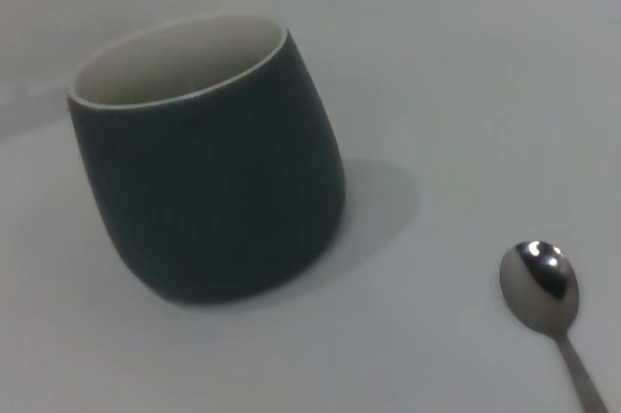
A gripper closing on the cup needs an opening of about 9.0 cm.
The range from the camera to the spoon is 29.9 cm.
